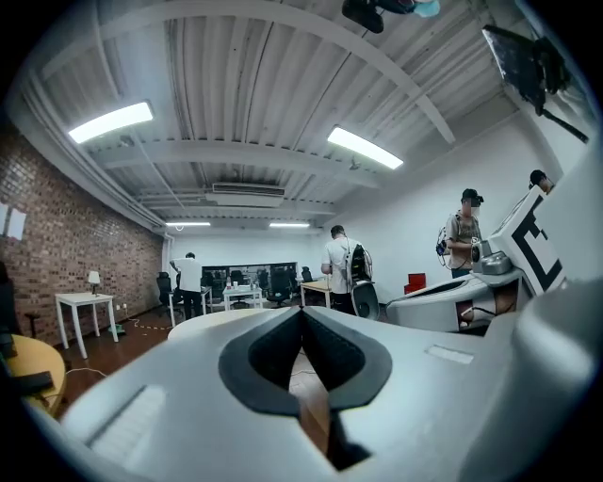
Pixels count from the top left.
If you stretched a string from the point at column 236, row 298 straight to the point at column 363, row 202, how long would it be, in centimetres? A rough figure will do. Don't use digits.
Four hundred ninety centimetres.

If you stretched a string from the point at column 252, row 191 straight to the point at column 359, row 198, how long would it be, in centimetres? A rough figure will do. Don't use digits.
Two hundred sixty-two centimetres.

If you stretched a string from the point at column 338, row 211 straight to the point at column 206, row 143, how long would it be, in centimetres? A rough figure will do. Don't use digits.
Three hundred seventy-one centimetres.

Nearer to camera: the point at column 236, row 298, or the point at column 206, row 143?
The point at column 206, row 143.

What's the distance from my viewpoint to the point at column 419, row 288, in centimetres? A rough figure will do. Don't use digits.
Two hundred centimetres.

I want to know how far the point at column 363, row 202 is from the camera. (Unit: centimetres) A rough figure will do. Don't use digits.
Three hundred thirty-six centimetres.

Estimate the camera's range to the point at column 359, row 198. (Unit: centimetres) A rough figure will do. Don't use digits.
Three hundred forty-six centimetres.

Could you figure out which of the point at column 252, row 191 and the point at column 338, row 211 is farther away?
The point at column 338, row 211.

